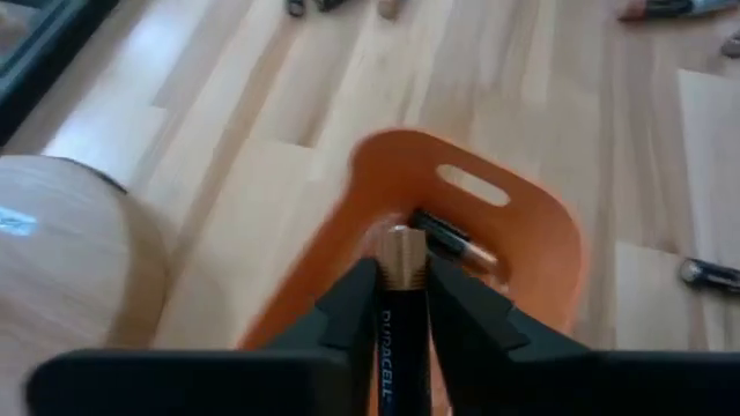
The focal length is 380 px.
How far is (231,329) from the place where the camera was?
0.184 m

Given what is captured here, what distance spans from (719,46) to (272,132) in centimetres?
32.2

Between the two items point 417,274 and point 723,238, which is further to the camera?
point 723,238

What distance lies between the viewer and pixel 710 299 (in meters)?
0.191

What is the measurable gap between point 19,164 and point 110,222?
0.207ft

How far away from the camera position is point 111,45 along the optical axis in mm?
265

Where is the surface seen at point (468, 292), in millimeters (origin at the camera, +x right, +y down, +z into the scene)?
(21, 18, 81)

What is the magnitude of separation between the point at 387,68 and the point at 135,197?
0.582 feet

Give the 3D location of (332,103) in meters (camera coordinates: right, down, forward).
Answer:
(-0.026, -0.070, 0.244)

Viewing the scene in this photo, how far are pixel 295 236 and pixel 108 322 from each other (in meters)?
0.091

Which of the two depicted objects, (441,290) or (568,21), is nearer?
(441,290)

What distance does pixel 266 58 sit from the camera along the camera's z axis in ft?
0.855

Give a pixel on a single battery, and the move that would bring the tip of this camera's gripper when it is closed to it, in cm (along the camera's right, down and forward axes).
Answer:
(398, 318), offset (-0.4, 0.7, -1.7)

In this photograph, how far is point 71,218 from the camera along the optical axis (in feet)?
0.562

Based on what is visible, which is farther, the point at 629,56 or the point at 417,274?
the point at 629,56

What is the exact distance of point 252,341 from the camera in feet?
0.500

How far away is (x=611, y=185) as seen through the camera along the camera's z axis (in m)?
0.219

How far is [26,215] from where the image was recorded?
0.563ft
